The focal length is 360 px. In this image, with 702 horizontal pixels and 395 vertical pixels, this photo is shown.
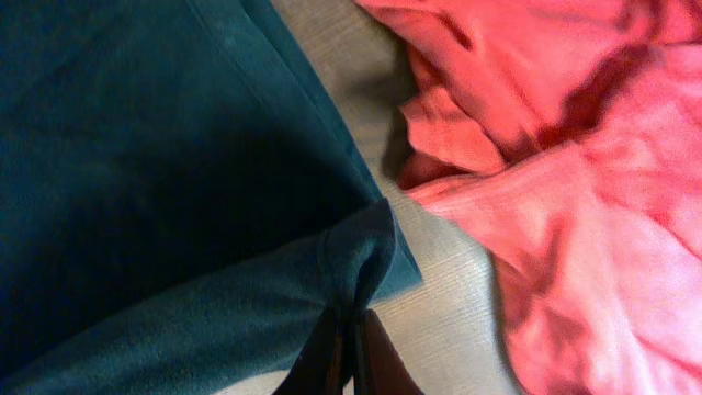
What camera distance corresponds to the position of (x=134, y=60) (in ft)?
0.611

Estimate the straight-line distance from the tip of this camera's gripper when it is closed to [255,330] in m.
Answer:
0.102

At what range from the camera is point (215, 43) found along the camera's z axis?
18.4 cm

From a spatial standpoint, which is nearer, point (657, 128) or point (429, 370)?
point (657, 128)

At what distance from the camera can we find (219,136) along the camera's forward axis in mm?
195

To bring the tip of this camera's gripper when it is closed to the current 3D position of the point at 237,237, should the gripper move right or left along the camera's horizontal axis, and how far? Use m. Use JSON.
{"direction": "left", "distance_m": 0.063}

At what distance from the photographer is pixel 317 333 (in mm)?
76

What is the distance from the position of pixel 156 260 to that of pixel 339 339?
17.6 cm

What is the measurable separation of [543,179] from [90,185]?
234 millimetres

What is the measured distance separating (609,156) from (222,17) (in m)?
0.196

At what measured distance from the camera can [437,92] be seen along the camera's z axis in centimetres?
15.7

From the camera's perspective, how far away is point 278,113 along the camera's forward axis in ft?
0.617

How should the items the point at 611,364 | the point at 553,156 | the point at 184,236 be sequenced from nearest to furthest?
the point at 553,156
the point at 611,364
the point at 184,236

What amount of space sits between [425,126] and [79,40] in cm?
18.4

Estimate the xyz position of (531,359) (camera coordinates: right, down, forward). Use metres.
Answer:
(0.103, 0.091, 0.198)

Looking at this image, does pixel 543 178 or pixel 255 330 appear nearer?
pixel 543 178

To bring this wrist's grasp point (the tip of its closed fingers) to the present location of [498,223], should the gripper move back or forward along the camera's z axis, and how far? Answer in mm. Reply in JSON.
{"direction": "forward", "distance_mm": 67}

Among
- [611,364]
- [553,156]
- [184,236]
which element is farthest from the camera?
[184,236]

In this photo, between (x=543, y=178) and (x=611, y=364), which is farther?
(x=611, y=364)

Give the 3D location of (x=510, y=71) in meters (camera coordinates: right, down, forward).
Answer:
(0.072, -0.055, 0.157)

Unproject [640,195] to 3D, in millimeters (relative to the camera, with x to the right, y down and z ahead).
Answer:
(136, 0, 164)

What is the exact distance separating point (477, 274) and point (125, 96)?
0.221 meters

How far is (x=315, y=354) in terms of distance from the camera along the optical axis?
6.7 cm

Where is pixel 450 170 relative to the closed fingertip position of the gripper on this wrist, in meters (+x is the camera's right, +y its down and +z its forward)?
(0.046, -0.047, 0.066)

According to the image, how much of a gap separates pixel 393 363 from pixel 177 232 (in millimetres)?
179

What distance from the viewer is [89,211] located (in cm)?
20.7

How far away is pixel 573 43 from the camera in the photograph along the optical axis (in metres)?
0.154
